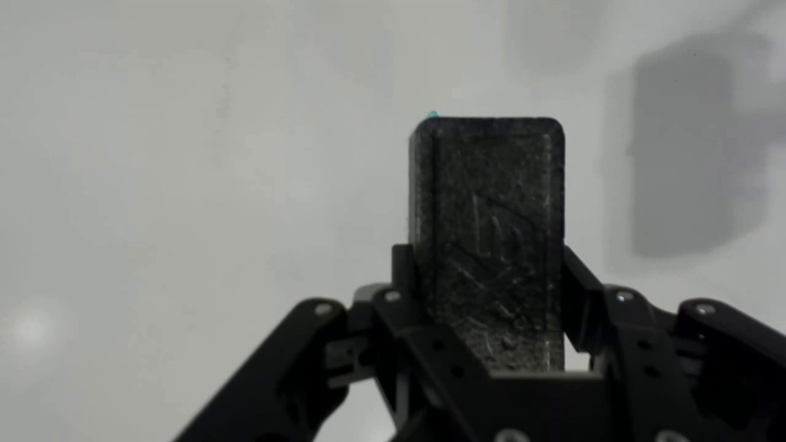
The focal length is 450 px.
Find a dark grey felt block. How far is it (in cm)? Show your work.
Location: (487, 161)
Edge pixels: (412, 244), (561, 244)
Size in the image = 561 - 412 = 149 px
Real size ≈ 4.6 cm
Distance from the camera = focal length · real size / size in the image = 450 · 4.6 / 149 = 13.9 cm
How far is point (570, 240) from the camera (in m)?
0.315
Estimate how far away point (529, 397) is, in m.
0.089
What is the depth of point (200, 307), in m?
0.301
